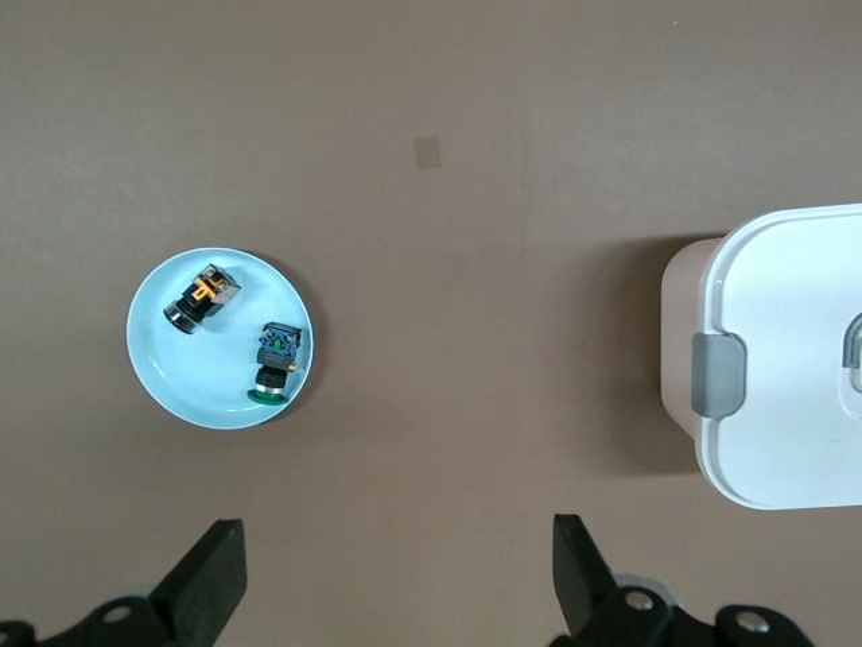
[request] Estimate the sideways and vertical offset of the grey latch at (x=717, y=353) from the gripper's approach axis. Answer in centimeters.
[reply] It's 21.8 cm to the right and 2.5 cm up in the gripper's frame.
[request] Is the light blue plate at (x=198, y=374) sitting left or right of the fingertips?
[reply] Left, no doubt.
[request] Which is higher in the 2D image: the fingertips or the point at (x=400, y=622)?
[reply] In the 2D image, the fingertips appear higher than the point at (x=400, y=622).
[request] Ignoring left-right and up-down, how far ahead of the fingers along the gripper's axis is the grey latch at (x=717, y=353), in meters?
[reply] 0.222 m from the fingertips.
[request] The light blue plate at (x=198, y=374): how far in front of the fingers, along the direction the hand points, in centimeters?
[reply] 37.7 cm more.
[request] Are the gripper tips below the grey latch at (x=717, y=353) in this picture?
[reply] Yes.
